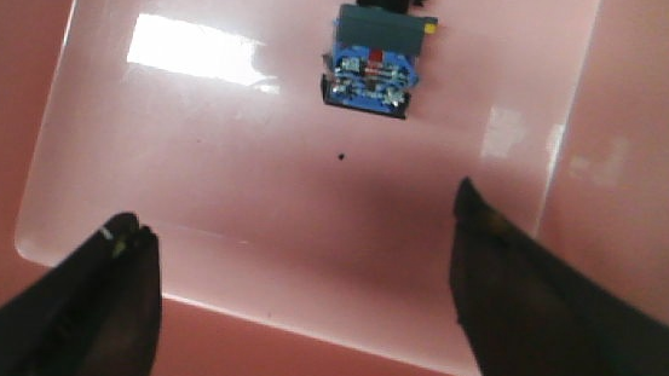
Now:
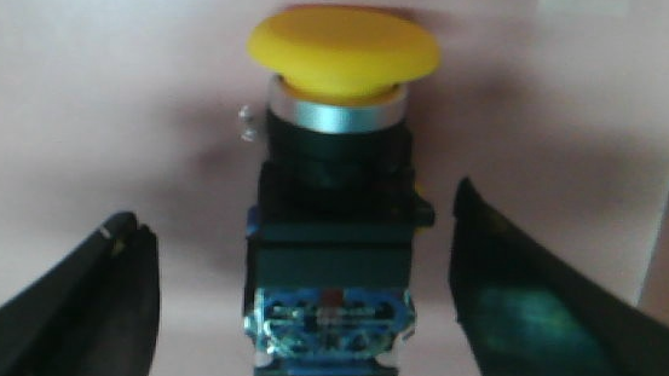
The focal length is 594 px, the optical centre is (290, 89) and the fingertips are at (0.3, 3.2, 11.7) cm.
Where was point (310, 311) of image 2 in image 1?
[363, 63]
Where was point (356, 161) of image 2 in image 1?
out of view
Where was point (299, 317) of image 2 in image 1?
[356, 66]
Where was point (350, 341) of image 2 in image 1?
[381, 88]
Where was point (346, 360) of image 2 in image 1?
[377, 101]
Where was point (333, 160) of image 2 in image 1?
out of view
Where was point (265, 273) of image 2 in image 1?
[342, 34]
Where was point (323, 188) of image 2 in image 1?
out of view
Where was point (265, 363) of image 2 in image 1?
[332, 93]
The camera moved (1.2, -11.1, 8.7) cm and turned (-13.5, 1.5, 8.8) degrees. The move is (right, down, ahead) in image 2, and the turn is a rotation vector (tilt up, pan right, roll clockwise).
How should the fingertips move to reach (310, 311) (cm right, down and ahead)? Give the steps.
Same point in image 1: (363, 63)
Lens distortion: small
Without the rotation = (363, 63) rotated by (13.5, -1.5, -8.8) degrees = (334, -91)
Shift in y = -91 - 311 = -402 px
Pixels from centre = -91 - 89 = -180 px
Depth = (focal length * move down - pixels from centre * move ahead) / shift = (594 * (-11.1) - (-180) * 8.7) / (-402) = (-6593.4 - (-1566)) / (-402) = -5027.4 / (-402) = 12.5 cm
Right of the camera = (x - centre x) * depth / focal length = (310 - 290) * 12.5 / 594 = 0.4 cm
Down from the camera = (y - centre y) * depth / focal length = (311 - 89) * 12.5 / 594 = 4.7 cm
Offset = (right, down, depth) - fingertips = (0.4, 4.7, 12.5) - (0.3, 3.2, 11.7) = (0.1, 1.5, 0.8) cm
Would closing now pinch that exact spot? maybe
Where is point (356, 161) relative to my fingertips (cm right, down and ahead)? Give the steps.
Same point in image 1: out of view, so can't triangulate
Depth ≈ 11.6 cm
Right of the camera = (x - centre x) * depth / focal length = (356 - 290) * 11.6 / 594 = 1.3 cm
Down from the camera = (y - centre y) * depth / focal length = (161 - 89) * 11.6 / 594 = 1.4 cm
Offset = (right, down, depth) - fingertips = (1.3, 1.4, 11.6) - (0.3, 3.2, 11.7) = (1.0, -1.8, -0.1) cm
Would closing now pinch that exact spot? maybe
